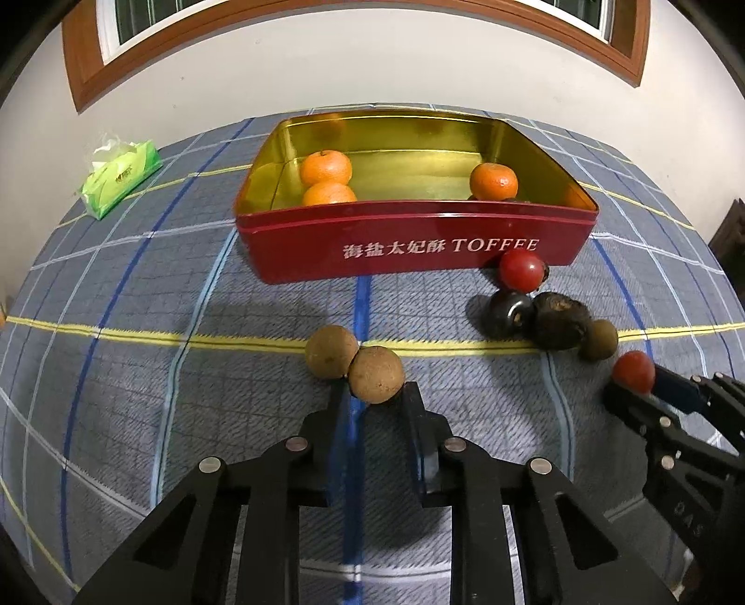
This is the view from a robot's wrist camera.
**Which way, right or left in the image, would the dark fruit at (x=562, y=320) be shoved if the brown round fruit at (x=376, y=373) were pushed straight into it?
[A] right
[B] left**
[A] right

**Passing an item from the spot of the brown round fruit at (x=376, y=373) to the spot of the dark fruit at (x=562, y=320), which image direction does it move: right or left?
[A] right
[B] left**
[A] right

